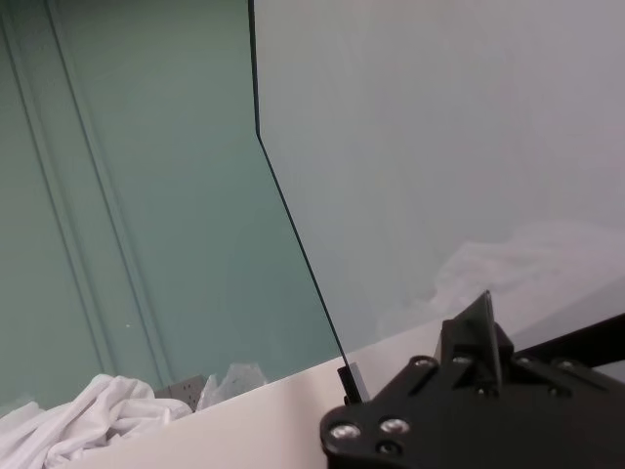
Guess how far pixel (544, 251) is from the lens. [mm] Leave out the unit. Answer: 251
Determine the additional camera distance of pixel (110, 48) over pixel (572, 212). [mm] Leave out the unit. Answer: 1565
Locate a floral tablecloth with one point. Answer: Floral tablecloth not found
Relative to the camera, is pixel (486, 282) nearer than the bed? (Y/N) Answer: No bed in view
distance from camera to the crumpled white cloth, in mm? Leave out the unit. Answer: 1253
